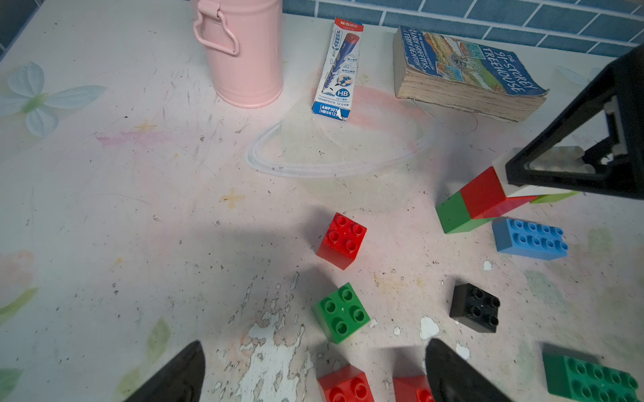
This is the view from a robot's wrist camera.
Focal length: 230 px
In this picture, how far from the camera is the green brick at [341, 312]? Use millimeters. 176mm
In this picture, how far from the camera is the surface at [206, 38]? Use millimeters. 230mm
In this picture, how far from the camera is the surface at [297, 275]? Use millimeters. 222mm
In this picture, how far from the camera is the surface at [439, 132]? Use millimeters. 319mm
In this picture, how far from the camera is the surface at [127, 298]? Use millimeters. 200mm
